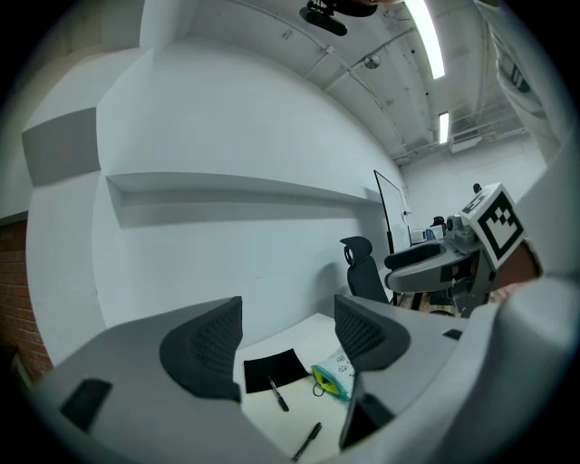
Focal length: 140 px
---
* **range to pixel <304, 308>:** 30.0 inches.
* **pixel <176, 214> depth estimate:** 18.9 inches.
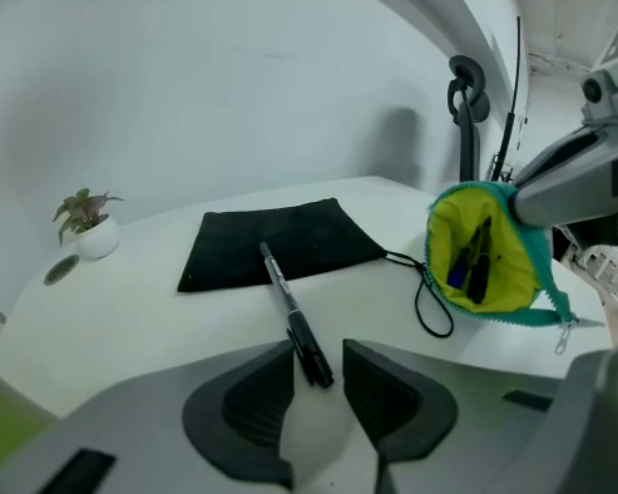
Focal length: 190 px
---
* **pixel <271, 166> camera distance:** 16.6 inches.
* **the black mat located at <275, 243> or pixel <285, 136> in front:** The black mat located at <275, 243>.
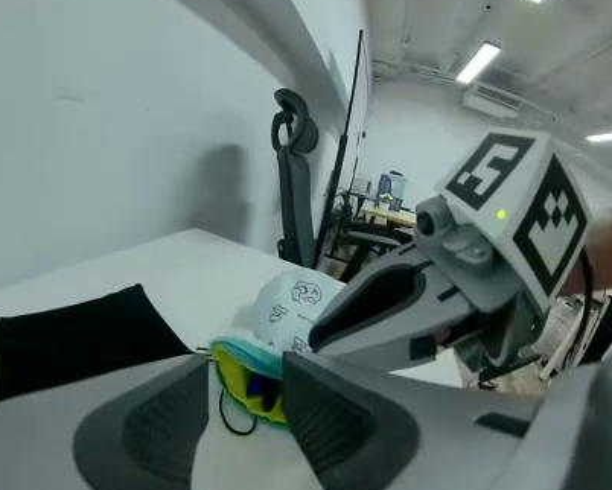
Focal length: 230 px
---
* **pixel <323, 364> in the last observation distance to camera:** 4.0 inches.
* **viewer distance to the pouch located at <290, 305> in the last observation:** 10.2 inches.
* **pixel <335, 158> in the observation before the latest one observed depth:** 20.0 inches.
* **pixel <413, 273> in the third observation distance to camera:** 6.4 inches.
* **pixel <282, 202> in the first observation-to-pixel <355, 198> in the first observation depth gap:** 12.1 inches.
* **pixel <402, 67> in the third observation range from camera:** 141.5 inches.
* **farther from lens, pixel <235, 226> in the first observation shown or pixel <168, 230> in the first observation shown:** Pixel <235, 226> in the first observation shown.
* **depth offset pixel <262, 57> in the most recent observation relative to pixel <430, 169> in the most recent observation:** -136.1 inches.
